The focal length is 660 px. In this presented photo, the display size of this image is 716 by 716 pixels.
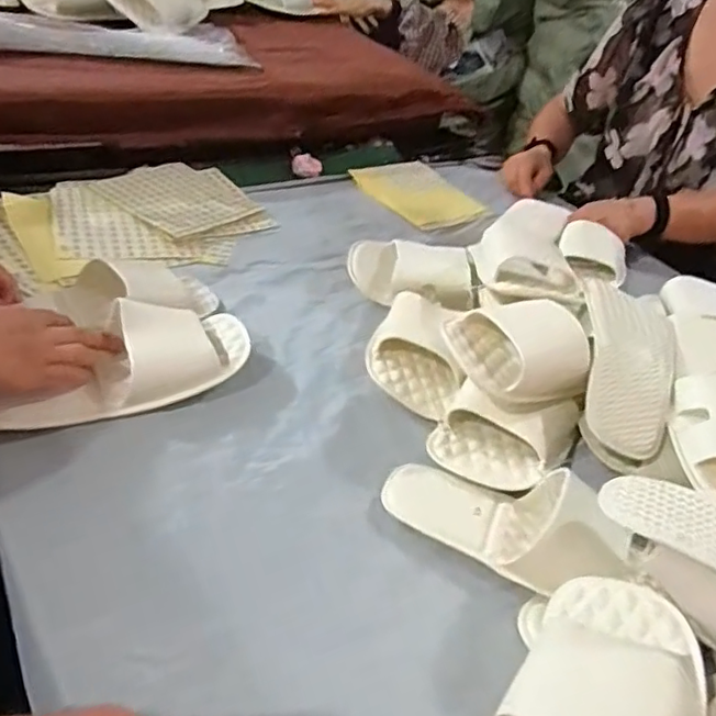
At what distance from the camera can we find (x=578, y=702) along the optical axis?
15.46 inches

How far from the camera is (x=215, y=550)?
485mm

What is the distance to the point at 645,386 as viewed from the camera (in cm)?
62.9

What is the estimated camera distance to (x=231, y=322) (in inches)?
25.88

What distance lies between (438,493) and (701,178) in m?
0.886

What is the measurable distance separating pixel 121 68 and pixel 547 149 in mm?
714

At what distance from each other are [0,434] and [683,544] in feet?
1.663

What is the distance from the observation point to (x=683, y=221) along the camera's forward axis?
3.410 feet

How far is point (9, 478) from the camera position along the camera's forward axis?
50.1cm

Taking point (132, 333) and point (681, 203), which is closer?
point (132, 333)

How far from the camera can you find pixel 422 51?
5.246 ft

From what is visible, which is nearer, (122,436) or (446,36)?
(122,436)

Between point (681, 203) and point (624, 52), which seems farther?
point (624, 52)

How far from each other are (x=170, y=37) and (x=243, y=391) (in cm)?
69.1

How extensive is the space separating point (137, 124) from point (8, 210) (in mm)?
230

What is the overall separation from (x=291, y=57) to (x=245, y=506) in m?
0.930

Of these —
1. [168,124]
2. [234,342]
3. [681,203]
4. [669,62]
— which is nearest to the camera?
[234,342]

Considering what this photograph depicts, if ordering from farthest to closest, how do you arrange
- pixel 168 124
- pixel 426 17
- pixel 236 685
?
pixel 426 17 → pixel 168 124 → pixel 236 685

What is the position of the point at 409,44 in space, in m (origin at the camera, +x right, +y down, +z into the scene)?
(0.123, -0.754, 1.583)

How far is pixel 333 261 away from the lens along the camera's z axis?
33.86 inches

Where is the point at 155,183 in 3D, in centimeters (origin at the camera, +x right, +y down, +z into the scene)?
(-28.0, -24.0, 90.9)

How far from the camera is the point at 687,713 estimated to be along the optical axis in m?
0.384

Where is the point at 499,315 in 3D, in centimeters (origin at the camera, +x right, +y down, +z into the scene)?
(13.4, -4.0, 62.7)
